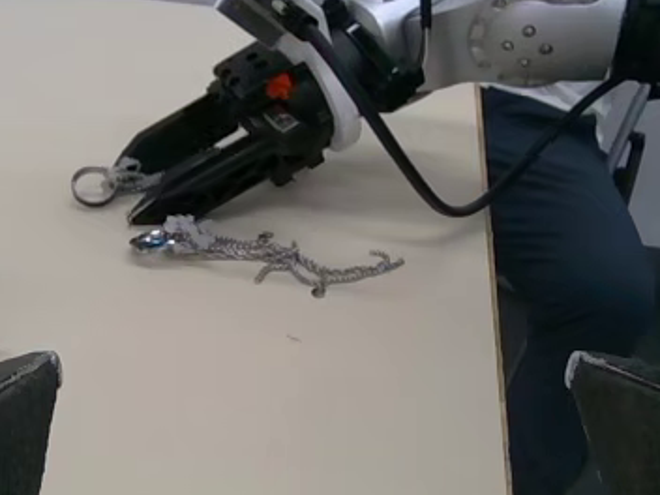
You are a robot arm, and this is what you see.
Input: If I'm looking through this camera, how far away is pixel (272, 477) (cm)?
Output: 22.9cm
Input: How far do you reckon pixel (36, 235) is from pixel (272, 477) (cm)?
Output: 16.9cm
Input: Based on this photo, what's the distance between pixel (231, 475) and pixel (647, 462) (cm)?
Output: 16.2cm
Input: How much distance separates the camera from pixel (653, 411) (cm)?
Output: 8.7cm
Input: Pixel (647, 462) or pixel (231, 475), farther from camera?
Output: pixel (231, 475)
